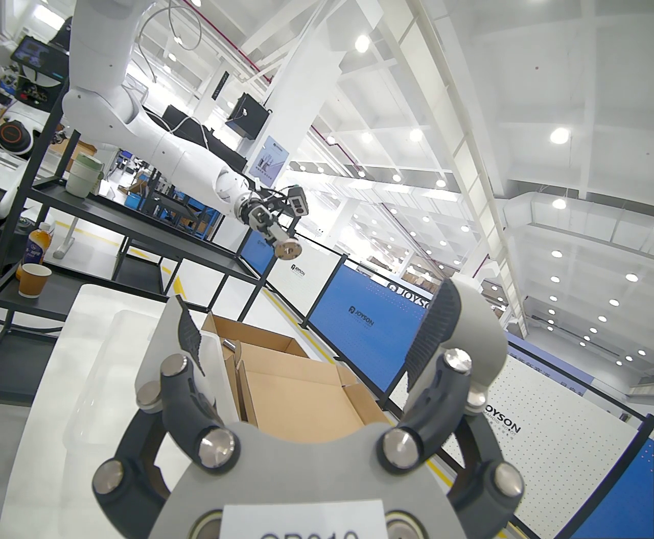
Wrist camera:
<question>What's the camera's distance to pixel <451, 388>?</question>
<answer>6.7 cm</answer>
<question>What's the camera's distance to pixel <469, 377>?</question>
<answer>7.0 cm</answer>
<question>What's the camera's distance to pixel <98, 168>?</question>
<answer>76.8 cm</answer>
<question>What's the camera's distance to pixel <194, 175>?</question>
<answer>54.4 cm</answer>
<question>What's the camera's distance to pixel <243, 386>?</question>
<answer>39.9 cm</answer>
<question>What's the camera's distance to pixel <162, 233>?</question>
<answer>91.9 cm</answer>
